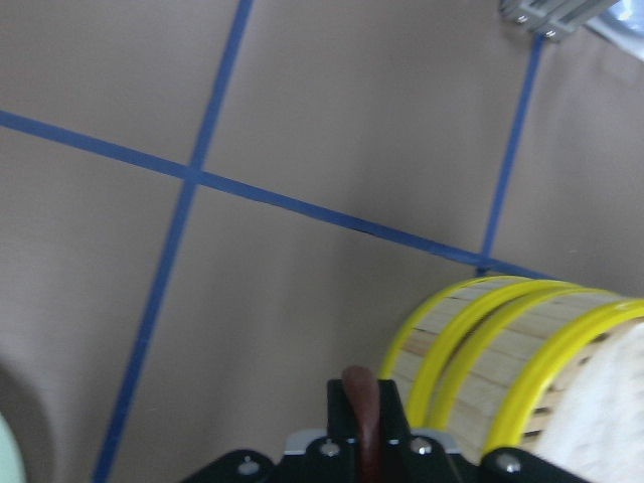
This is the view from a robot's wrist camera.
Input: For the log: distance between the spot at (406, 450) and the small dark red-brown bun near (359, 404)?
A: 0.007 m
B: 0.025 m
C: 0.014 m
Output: B
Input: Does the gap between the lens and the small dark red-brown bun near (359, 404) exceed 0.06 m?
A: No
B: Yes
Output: B
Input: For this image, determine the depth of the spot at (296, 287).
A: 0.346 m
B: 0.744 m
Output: A
